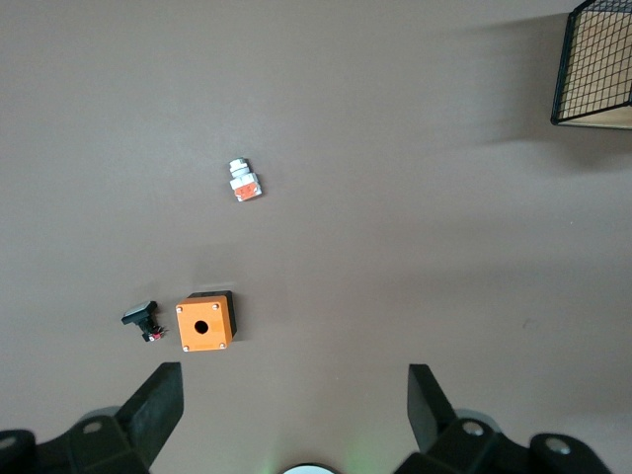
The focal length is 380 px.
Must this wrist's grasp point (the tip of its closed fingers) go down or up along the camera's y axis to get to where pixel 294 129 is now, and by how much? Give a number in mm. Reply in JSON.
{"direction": "up", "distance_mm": 236}

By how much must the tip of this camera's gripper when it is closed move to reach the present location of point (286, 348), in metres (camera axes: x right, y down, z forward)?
(-0.045, 0.123, 0.494)

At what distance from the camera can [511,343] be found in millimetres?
640

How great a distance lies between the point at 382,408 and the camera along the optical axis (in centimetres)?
66.9

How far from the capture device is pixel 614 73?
1.524ft

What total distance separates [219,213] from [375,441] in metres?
0.486

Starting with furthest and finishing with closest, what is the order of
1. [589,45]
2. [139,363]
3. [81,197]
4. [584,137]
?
[139,363], [81,197], [584,137], [589,45]

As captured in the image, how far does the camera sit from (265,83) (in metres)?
0.589

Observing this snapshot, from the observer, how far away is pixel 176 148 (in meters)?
0.610

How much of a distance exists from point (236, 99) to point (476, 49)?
37.1cm

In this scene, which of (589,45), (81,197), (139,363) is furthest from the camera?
(139,363)

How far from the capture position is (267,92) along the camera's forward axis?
1.939 feet

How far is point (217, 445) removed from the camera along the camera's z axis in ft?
2.288

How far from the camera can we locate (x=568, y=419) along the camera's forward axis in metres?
0.657

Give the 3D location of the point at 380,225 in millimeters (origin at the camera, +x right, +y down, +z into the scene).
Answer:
(99, -24, 617)

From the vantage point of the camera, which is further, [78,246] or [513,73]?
[78,246]

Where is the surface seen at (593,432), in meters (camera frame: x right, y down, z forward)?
(0.477, 0.332, 0.659)

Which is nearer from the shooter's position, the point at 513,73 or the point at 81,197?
the point at 513,73

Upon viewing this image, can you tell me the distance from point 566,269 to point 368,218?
0.331m

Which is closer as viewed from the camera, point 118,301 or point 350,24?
point 350,24

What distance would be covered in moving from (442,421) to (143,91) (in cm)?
64.4

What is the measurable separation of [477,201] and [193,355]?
54.3 cm

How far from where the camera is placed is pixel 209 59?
0.586m

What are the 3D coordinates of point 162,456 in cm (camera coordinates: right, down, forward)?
(-29.2, 40.2, 70.6)

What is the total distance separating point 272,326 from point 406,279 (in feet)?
0.785

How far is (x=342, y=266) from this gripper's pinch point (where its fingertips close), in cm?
47.0

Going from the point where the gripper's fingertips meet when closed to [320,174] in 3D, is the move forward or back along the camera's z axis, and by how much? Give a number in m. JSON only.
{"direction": "forward", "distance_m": 0.444}
